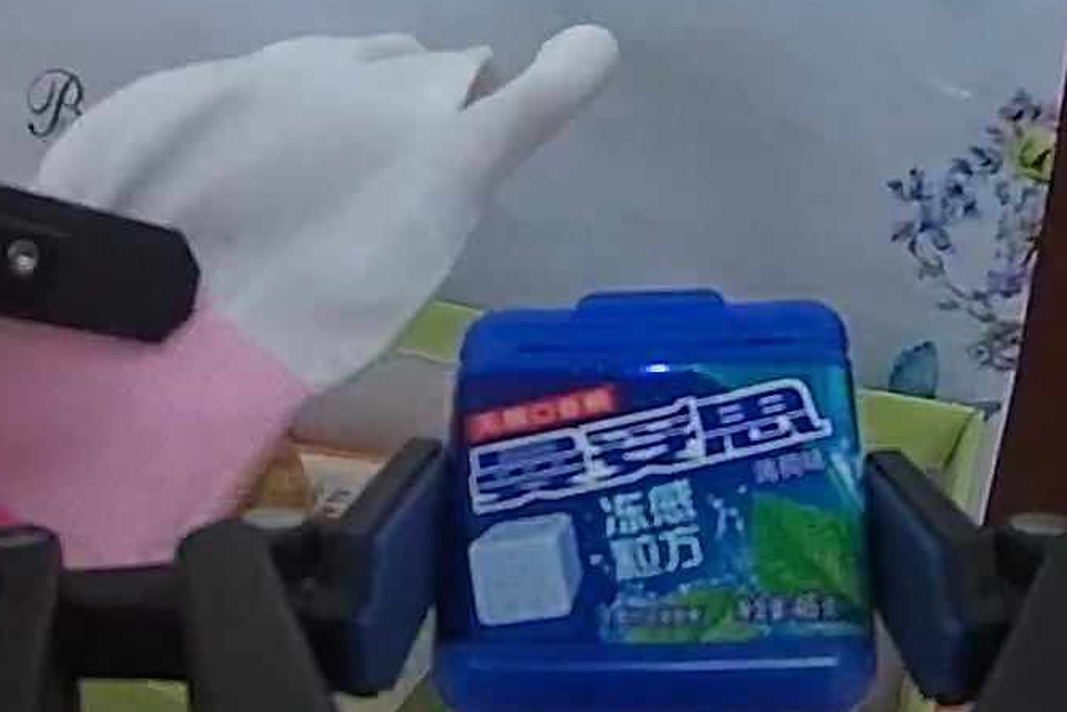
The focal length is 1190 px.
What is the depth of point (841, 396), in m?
0.14
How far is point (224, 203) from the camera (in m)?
0.19
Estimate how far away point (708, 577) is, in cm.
12.4
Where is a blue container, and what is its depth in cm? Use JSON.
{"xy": [659, 540], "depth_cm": 12.7}
